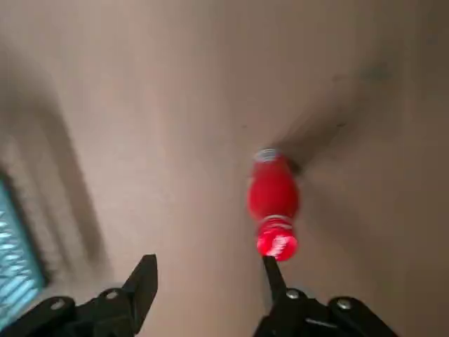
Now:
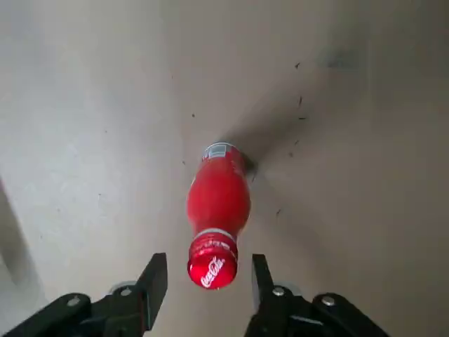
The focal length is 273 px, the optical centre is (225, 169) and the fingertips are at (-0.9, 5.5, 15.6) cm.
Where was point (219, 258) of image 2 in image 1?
[282, 236]
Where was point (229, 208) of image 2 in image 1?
[285, 201]
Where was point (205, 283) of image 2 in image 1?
[273, 255]
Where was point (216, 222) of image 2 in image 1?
[275, 211]
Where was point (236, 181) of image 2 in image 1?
[287, 178]
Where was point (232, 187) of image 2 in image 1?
[284, 183]
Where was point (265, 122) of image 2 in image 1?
[309, 130]
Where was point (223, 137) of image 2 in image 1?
[271, 144]
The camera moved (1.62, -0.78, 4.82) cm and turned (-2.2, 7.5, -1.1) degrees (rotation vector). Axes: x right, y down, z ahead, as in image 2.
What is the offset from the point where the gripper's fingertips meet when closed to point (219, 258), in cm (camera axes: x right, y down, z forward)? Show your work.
Match in image 1: (282, 236)
Lens distortion: small
Without the rotation = (282, 236) rotated by (2.2, -7.5, 1.1) degrees = (244, 225)
Parallax in y = 225 - 258 = -33 px
Pixels from centre = 225 - 169 = 56 px
Depth = (focal length · move down - pixels from centre · move ahead) / parallax = (273 · (-0.78) - 56 · 4.82) / (-33) = (-212.94 - 269.92) / (-33) = -482.86 / (-33) = 14.6 cm
Right of the camera = (x - centre x) · depth / focal length = (219 - 225) · 14.6 / 273 = -0.3 cm
Down from the camera = (y - centre y) · depth / focal length = (258 - 169) · 14.6 / 273 = 4.8 cm
From the fingertips = (right, down, depth) - fingertips = (-0.3, 4.8, 14.6) - (-0.9, 5.5, 15.6) = (0.6, -0.7, -1.0) cm
Between the fingers? yes
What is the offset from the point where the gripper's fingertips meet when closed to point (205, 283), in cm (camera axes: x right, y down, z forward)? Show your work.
Match in image 1: (273, 255)
Lens distortion: small
Without the rotation = (273, 255) rotated by (2.2, -7.5, 1.1) degrees = (235, 243)
Parallax in y = 243 - 283 = -40 px
Pixels from centre = 243 - 169 = 74 px
Depth = (focal length · move down - pixels from centre · move ahead) / parallax = (273 · (-0.78) - 74 · 4.82) / (-40) = (-212.94 - 356.68) / (-40) = -569.62 / (-40) = 14.2 cm
Right of the camera = (x - centre x) · depth / focal length = (205 - 225) · 14.2 / 273 = -1.0 cm
Down from the camera = (y - centre y) · depth / focal length = (283 - 169) · 14.2 / 273 = 5.9 cm
From the fingertips = (right, down, depth) - fingertips = (-1.0, 5.9, 14.2) - (-0.9, 5.5, 15.6) = (-0.1, 0.4, -1.4) cm
Between the fingers? yes
